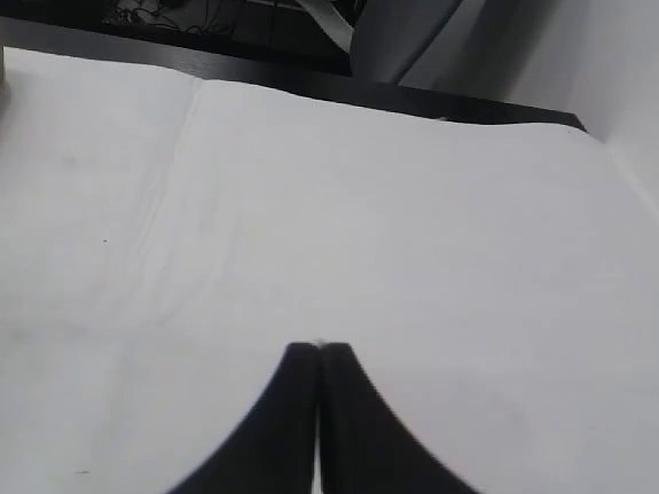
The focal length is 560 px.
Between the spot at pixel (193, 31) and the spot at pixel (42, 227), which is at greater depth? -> The spot at pixel (193, 31).
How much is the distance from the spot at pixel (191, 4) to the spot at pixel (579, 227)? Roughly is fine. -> ~2586 mm.
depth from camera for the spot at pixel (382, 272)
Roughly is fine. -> ~354 mm.
